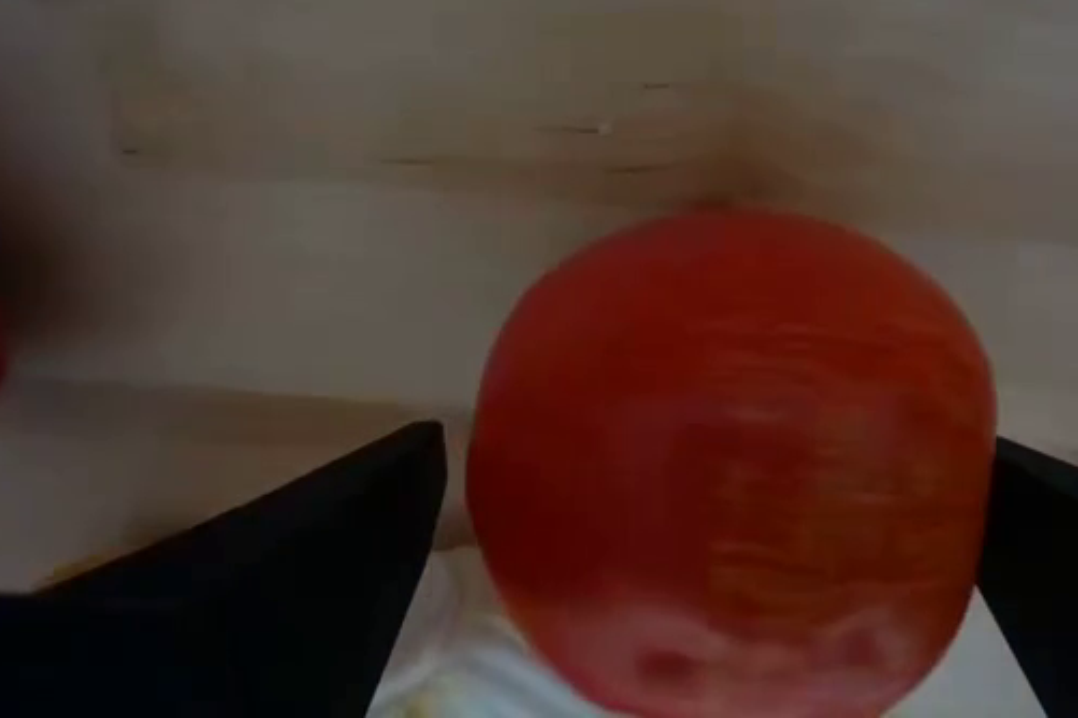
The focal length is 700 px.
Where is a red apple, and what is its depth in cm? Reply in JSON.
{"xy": [736, 461], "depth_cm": 7.2}
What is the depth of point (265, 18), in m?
0.113
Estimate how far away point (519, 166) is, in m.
0.124
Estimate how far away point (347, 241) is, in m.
0.131
